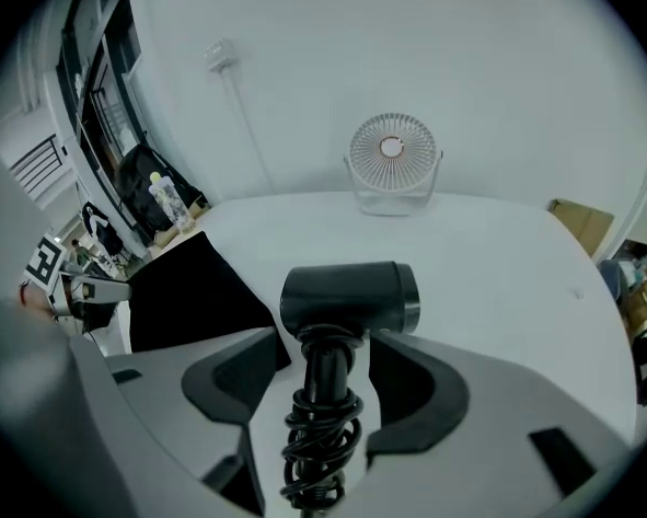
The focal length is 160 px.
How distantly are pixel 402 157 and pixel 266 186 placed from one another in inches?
20.18

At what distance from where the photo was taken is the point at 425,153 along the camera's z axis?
0.679 ft

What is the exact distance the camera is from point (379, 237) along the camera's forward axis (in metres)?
0.273

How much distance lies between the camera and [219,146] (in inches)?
19.19

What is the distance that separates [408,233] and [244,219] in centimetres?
43.6

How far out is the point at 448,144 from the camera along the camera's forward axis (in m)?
0.317

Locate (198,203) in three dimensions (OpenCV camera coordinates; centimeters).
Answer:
(-60.5, -26.5, 66.1)

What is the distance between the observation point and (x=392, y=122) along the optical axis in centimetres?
21.7

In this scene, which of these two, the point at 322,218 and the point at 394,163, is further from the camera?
the point at 322,218

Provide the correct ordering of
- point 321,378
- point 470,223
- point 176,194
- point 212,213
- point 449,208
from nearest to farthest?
point 321,378
point 470,223
point 449,208
point 176,194
point 212,213

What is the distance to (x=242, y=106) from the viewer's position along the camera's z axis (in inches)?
14.64

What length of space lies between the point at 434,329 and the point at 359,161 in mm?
267

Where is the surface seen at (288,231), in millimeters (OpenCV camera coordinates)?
(-76, -59, 351)

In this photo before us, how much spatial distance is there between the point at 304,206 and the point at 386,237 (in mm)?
243

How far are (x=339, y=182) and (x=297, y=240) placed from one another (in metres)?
0.297

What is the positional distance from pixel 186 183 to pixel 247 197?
381 millimetres

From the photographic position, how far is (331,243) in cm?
29.0

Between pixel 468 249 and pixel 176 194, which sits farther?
pixel 176 194

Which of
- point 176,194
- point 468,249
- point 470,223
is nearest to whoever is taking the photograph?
point 468,249

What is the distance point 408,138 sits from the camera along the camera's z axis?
212 millimetres

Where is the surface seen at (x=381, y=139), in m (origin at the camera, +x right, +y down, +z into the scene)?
(0.097, -0.199, 0.229)

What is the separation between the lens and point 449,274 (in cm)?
19.1

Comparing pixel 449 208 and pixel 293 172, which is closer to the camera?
pixel 449 208
